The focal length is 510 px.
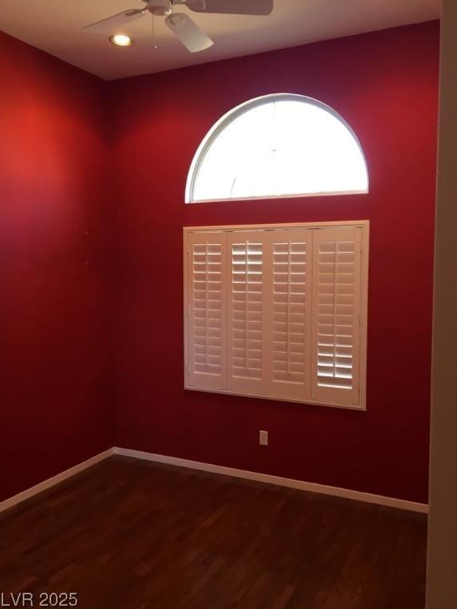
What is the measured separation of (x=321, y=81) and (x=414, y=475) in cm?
259

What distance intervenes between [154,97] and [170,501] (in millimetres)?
2914

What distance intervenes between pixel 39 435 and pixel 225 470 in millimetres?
1339

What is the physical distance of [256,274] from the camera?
3.57m

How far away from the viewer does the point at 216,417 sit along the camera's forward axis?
12.5 ft

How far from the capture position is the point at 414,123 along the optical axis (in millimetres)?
3099

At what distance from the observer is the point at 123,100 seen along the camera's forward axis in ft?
13.2

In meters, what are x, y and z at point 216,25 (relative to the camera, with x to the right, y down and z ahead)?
(-0.07, -1.68, 3.09)

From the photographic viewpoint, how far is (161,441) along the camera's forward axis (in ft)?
13.2

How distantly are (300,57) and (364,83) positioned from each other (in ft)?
1.55

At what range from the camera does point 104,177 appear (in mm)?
4053

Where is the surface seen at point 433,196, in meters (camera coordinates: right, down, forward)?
(1.22, -0.64, 3.06)

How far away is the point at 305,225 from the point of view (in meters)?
3.40

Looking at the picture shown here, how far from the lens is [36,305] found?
3437mm

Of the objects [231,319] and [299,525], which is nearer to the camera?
[299,525]

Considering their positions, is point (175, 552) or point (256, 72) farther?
point (256, 72)

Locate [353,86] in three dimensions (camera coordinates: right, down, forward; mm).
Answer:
(794, -1386, 3261)

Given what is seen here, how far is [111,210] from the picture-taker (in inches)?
162

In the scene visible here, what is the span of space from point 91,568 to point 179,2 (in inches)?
110

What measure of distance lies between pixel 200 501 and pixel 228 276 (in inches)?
60.3
